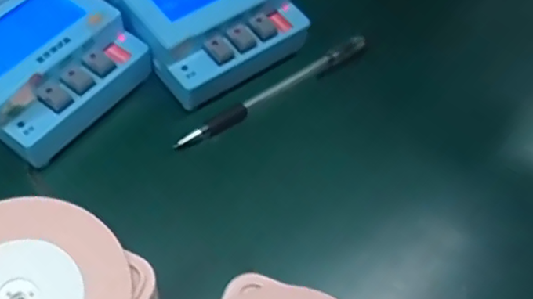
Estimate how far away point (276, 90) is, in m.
0.40
